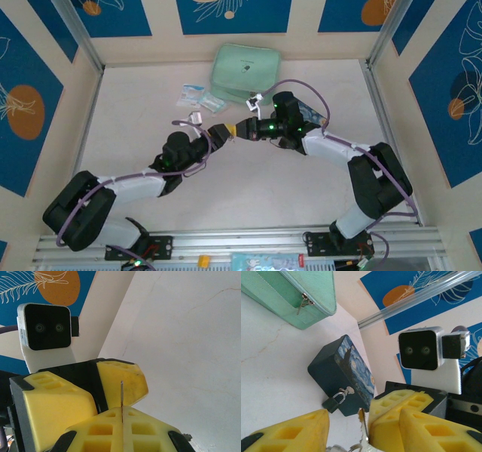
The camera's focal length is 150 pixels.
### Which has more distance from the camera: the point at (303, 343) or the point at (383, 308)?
the point at (383, 308)

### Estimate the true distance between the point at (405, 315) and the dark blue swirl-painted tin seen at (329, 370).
I get 608 millimetres.

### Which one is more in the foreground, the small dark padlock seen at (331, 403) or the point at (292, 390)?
The point at (292, 390), I think.

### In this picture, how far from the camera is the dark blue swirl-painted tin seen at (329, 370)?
It's 306 millimetres away.

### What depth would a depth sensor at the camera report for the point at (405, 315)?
770 millimetres, roughly.

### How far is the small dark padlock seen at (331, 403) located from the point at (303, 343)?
They're about 150 millimetres apart.

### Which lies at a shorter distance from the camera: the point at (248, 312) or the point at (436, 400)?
The point at (436, 400) is nearer.

